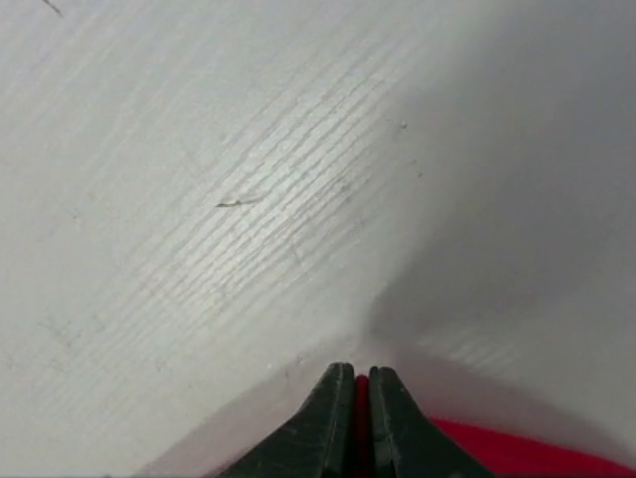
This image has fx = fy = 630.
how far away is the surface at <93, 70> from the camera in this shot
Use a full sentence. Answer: The surface at <93, 70> has a depth from the camera of 157 millimeters.
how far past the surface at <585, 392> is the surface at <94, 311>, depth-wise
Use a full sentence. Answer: How much farther the surface at <94, 311> is than the surface at <585, 392> from the camera: 24 millimeters.
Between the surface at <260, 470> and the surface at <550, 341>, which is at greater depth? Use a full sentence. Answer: Between the surface at <550, 341> and the surface at <260, 470>, the one that lies farther from the camera is the surface at <550, 341>.
